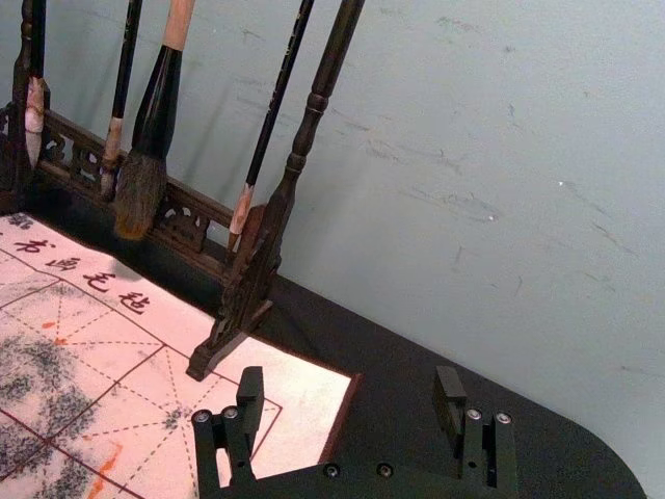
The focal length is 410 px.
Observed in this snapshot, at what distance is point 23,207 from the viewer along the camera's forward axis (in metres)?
0.381

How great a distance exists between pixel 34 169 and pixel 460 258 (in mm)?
391

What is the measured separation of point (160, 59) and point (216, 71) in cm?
15.6

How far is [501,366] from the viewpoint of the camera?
1.365ft

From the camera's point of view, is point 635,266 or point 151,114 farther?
point 635,266

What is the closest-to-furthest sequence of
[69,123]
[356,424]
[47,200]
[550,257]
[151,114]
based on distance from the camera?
[151,114] < [356,424] < [69,123] < [550,257] < [47,200]

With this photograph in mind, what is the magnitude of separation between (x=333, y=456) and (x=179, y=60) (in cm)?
28.1

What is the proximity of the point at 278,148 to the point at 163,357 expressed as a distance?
22.5 cm

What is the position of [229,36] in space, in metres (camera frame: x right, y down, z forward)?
(-0.097, -0.205, 0.391)

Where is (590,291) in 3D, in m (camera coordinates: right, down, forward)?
(0.238, 0.038, 0.371)

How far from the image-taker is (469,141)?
0.358m

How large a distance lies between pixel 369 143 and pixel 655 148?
0.757 ft

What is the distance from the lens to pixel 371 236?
0.410 metres

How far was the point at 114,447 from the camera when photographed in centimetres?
23.1

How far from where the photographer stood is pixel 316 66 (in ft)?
1.235

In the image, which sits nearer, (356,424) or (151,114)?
(151,114)

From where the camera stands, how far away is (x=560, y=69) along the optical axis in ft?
1.059

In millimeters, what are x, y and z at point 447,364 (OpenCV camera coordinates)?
(120, 117, 415)

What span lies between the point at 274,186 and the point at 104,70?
229mm

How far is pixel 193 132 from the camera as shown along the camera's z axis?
0.433 meters

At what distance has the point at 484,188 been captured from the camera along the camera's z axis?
0.367 metres

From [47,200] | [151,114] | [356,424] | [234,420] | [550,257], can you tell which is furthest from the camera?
[47,200]

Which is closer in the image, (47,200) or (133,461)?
(133,461)
